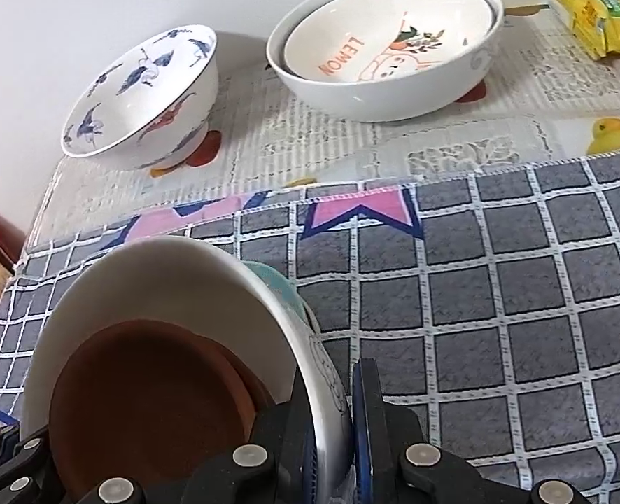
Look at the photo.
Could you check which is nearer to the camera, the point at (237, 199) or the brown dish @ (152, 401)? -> The brown dish @ (152, 401)
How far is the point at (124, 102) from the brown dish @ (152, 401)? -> 407mm
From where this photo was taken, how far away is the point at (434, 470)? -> 72mm
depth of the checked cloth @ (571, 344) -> 201mm
